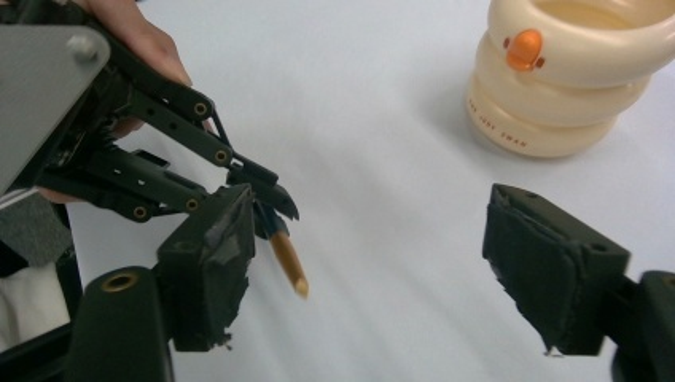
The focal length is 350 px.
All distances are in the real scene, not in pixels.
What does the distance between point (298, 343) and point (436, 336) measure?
0.081 m

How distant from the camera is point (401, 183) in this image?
0.830 ft

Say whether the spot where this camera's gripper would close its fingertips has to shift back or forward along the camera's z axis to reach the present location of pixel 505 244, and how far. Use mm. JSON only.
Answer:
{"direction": "back", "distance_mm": 23}

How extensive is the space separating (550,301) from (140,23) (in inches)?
7.02

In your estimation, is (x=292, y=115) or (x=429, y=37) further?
(x=429, y=37)

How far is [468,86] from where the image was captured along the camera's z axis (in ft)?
0.872

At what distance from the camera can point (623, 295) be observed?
6.6cm

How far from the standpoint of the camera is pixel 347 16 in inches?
14.18

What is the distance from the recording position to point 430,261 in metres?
0.222

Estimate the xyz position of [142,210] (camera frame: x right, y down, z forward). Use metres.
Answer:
(-0.092, 0.010, 0.162)

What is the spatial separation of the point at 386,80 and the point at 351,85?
31 mm

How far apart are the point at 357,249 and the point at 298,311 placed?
0.179 ft

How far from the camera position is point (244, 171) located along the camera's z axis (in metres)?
0.174

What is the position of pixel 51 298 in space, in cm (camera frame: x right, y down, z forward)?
(-27.5, 10.4, 33.1)

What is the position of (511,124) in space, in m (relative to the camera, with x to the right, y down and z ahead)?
(0.118, -0.044, 0.233)

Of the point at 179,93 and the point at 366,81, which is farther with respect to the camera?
the point at 366,81

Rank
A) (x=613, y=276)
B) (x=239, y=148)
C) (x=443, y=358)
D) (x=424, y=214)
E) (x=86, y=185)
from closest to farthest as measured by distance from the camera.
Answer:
(x=613, y=276) → (x=86, y=185) → (x=443, y=358) → (x=424, y=214) → (x=239, y=148)

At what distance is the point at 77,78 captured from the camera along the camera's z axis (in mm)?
125

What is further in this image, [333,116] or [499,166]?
[333,116]

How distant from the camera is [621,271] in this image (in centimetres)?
6.6

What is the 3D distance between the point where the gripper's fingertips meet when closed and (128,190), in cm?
11.4

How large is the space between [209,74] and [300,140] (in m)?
0.128

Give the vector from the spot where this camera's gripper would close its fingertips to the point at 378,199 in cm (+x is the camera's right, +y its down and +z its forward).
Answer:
(2.1, 0.0, 13.6)

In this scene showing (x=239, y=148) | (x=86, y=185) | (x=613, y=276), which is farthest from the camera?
(x=239, y=148)

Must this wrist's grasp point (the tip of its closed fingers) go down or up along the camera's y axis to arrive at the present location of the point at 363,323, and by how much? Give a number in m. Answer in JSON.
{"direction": "down", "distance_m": 0.073}

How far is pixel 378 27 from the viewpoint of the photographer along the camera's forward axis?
0.345 metres

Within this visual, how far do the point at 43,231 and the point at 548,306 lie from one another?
1469 millimetres
